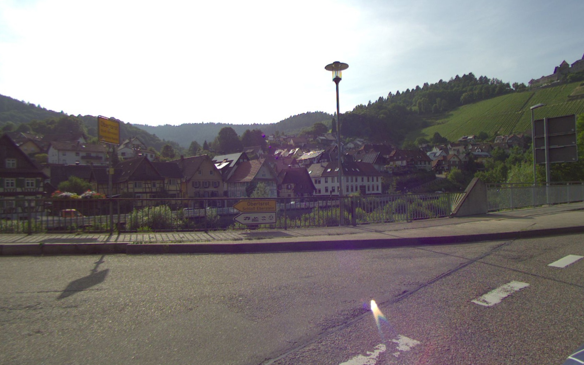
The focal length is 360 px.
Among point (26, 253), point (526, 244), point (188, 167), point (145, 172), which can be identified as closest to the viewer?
point (26, 253)

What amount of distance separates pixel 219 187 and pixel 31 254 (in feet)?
236

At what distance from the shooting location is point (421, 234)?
8929mm

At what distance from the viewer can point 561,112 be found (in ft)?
61.9

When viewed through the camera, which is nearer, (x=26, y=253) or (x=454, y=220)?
(x=26, y=253)

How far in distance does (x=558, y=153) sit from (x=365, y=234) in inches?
636

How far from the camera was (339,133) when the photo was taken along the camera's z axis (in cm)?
1147

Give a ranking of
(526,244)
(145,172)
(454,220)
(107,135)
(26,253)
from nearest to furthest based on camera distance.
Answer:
(26,253) < (526,244) < (107,135) < (454,220) < (145,172)

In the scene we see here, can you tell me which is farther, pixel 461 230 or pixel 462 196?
pixel 462 196

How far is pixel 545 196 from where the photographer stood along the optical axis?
1807cm

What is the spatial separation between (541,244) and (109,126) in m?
10.9

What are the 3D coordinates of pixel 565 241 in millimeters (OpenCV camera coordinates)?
(6414, 1337, 8535)

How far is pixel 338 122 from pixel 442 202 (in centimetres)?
500

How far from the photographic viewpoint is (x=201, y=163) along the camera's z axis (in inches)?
2981

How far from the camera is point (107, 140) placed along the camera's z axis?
9.46 metres

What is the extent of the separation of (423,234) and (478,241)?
4.32ft

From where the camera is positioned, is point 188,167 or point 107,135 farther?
point 188,167

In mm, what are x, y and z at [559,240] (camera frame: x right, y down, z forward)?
(6452, 1343, 8797)

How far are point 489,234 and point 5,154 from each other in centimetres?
6176

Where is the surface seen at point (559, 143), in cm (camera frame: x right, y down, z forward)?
(1405, -199, 1907)

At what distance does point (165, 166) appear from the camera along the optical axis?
7031cm

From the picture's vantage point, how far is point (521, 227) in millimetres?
9771

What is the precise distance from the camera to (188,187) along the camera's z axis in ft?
244
